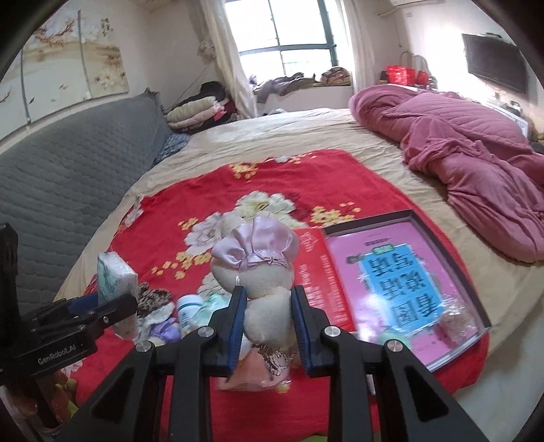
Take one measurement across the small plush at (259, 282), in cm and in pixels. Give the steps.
True size ≈ 4.8 cm
Opposite edges: (217, 281), (293, 283)
Apparent size = √((293 - 217)² + (283 - 281)²) = 76 px
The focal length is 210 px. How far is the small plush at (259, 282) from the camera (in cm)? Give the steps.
Distance from the camera = focal length × true size / apparent size = 210 × 4.8 / 76 = 13.3 cm
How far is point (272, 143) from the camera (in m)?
0.940
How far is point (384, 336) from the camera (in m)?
0.225
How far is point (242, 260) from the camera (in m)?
0.128
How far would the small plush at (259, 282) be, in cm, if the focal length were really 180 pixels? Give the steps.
Distance from the camera = focal length × true size / apparent size = 180 × 4.8 / 76 = 11.4 cm
